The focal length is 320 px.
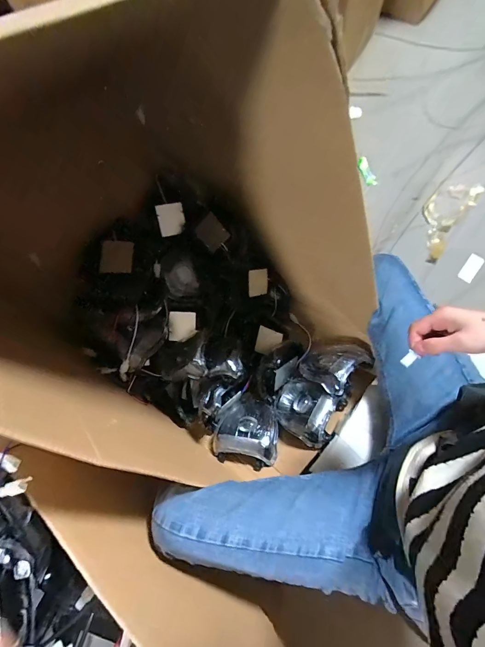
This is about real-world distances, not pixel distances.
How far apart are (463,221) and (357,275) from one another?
60.4cm

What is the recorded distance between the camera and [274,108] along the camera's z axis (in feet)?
1.483

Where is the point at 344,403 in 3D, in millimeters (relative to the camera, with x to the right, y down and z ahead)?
(210, 164, 648)

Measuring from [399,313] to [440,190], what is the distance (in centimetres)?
75.5

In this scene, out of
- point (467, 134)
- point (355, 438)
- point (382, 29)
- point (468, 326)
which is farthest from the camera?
point (467, 134)

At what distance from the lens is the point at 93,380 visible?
0.653 meters

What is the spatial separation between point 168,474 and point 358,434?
36.3 cm

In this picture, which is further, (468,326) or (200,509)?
(200,509)

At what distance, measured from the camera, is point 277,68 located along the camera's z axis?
1.217 feet

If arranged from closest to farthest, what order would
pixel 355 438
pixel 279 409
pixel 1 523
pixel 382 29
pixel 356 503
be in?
pixel 1 523 < pixel 356 503 < pixel 355 438 < pixel 279 409 < pixel 382 29

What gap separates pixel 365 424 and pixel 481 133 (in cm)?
111.5

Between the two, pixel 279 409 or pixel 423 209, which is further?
pixel 423 209

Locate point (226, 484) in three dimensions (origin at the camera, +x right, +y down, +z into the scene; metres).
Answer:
(-0.024, 0.234, 0.459)

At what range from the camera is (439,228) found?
1.011 m

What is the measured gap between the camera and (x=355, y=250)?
1.811 ft

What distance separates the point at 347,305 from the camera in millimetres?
666

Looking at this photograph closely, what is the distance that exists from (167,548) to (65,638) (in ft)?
0.440

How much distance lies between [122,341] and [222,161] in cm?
42.7

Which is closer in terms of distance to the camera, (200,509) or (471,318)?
(471,318)

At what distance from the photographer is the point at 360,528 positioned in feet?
1.418

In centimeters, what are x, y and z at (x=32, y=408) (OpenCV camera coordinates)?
(-21.3, 8.6, 32.2)

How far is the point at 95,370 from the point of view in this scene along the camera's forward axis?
0.658 meters

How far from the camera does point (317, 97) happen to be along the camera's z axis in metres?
0.382
